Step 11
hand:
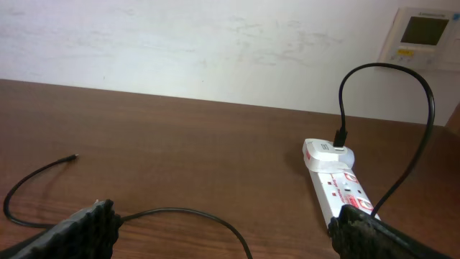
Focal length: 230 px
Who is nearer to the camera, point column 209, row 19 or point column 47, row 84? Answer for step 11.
Point column 209, row 19
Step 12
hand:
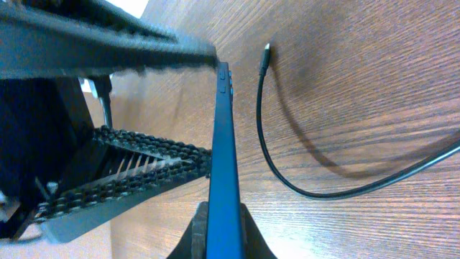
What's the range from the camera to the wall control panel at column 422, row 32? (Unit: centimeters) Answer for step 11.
50.8 cm
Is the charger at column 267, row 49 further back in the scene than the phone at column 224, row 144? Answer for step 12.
Yes
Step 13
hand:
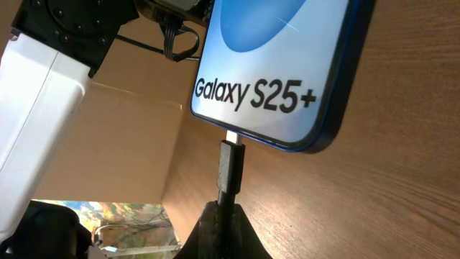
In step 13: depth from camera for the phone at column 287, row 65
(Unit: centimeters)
6.5 cm
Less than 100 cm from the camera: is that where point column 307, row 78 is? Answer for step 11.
Yes
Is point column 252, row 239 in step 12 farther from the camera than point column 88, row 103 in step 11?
No
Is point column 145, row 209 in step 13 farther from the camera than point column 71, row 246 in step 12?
Yes
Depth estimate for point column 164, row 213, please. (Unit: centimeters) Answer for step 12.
42.0 cm
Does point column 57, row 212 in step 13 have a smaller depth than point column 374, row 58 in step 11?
Yes
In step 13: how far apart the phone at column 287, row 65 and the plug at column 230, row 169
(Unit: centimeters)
4.2 cm
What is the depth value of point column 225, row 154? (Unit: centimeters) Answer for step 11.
42.3 cm
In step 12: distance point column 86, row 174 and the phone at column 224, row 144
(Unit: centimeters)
7.5 cm
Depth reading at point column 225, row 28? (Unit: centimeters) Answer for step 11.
54.2 cm
